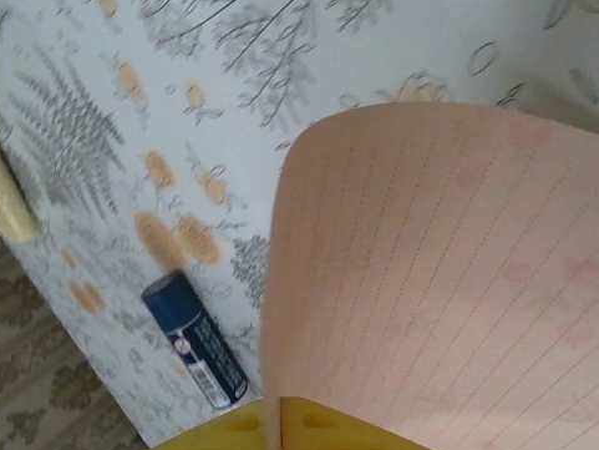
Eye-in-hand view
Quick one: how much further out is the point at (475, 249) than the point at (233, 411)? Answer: 5.1 cm, approximately.
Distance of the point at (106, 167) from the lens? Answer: Roughly 26.4 cm.
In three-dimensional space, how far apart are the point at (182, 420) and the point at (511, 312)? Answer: Just about 38.3 cm.
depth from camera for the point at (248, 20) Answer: I'd say 14.9 cm.
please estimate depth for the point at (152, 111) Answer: Its depth is about 20.7 cm.
